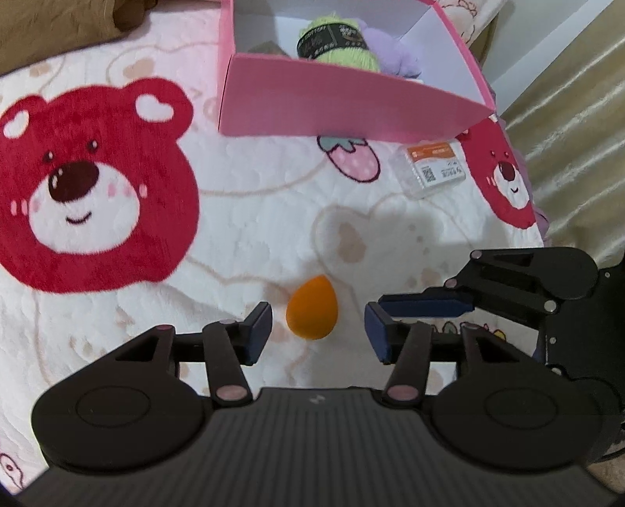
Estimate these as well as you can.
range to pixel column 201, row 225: 22 centimetres
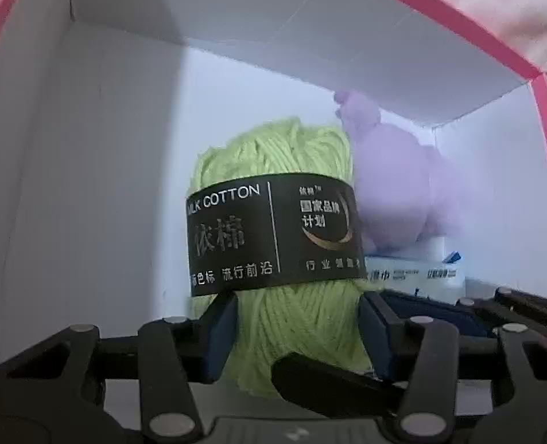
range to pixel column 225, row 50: 23 centimetres
